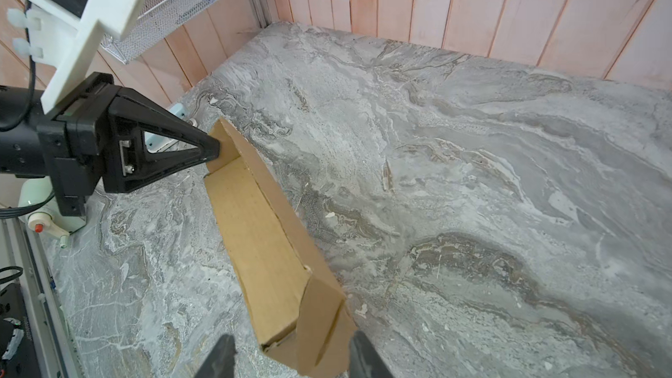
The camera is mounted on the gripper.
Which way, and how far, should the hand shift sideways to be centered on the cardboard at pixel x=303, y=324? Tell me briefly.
For the cardboard: 0.4 cm right.
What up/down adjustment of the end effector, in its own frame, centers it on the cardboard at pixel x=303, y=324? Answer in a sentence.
Shift 4.9 cm down.
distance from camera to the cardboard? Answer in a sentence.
The camera is 16.2 cm from the cardboard.
